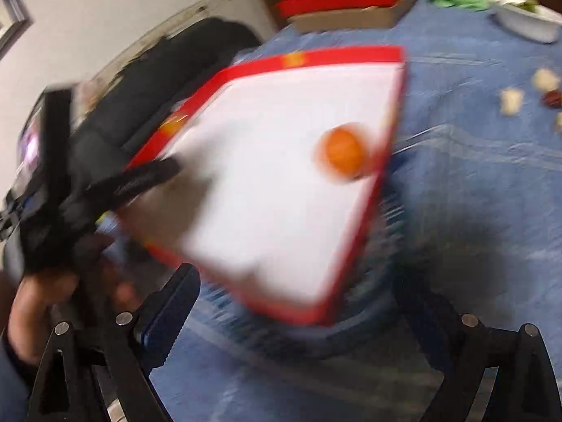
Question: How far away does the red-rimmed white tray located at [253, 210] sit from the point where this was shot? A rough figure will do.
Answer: About 17 centimetres.

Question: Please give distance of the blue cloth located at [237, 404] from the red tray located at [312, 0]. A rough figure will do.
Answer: They're about 56 centimetres apart.

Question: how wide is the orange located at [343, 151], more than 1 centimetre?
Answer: Yes

